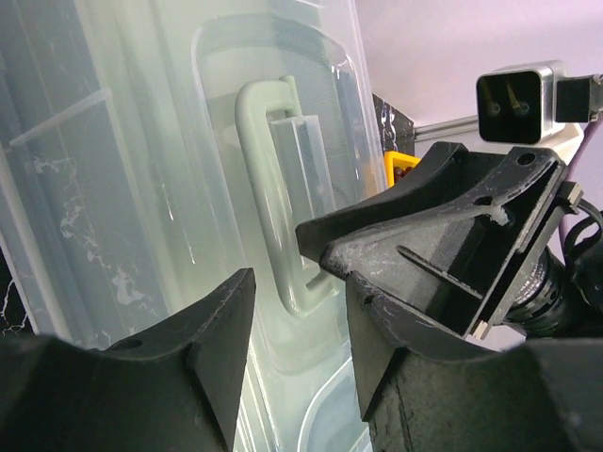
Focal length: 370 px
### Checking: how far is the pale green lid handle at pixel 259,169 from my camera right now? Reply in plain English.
It's 17.1 cm away.

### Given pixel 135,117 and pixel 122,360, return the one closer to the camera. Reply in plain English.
I'd say pixel 122,360.

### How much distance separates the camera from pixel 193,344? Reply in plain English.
Roughly 7.3 cm.

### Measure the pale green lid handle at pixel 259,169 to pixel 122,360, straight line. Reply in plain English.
I'd say 13.5 cm.

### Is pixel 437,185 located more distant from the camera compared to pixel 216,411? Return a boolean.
True

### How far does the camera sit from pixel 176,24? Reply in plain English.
Depth: 15.7 cm.

